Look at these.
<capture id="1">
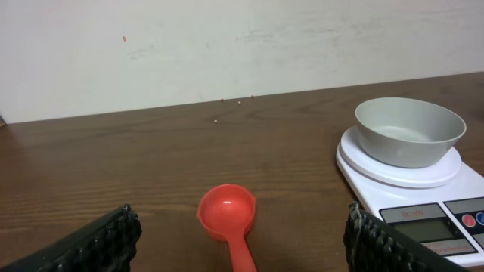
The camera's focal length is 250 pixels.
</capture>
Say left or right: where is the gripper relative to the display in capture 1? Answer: Left
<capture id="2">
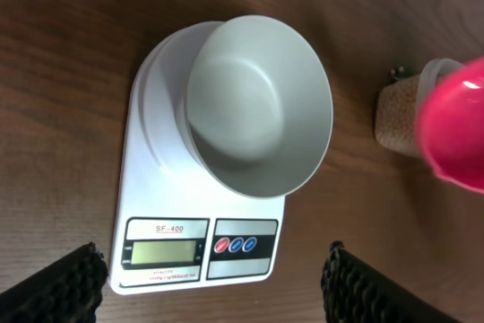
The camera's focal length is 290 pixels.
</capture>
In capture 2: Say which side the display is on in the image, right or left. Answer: Left
